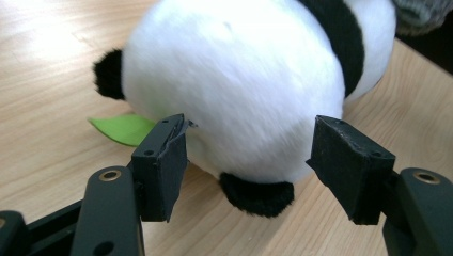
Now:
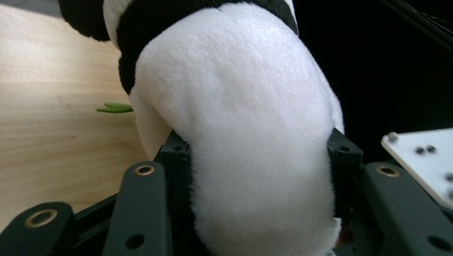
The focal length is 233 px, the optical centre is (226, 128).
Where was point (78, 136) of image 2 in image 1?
hidden
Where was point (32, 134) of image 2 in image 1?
[63, 71]
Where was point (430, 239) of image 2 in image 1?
on the gripper
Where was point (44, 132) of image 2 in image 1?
[72, 68]
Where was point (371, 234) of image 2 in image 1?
on the gripper
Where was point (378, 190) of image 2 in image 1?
on the gripper
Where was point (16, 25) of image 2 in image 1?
out of view
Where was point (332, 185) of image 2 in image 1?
moved
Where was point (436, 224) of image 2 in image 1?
on the gripper
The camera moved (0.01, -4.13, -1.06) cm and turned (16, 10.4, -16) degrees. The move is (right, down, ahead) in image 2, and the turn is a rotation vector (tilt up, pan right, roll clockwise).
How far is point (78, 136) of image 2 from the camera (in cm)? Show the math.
Match in image 1: hidden, so can't triangulate
Depth ≈ 20.7 cm
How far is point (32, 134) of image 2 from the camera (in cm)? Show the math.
Match in image 1: (63, 71)
Lens distortion: small
Without the rotation = (63, 71) rotated by (-16, -10.4, 16) degrees = (20, 81)
Disparity in y = 81 - 134 = -53 px
Pixels from centre = 81 - 128 = -47 px
Depth = (focal length * move down - pixels from centre * move ahead) / disparity = (233 * (-4.13) - (-47) * (-1.06)) / (-53) = (-962.29 - 49.82) / (-53) = -1012.11 / (-53) = 19.1 cm
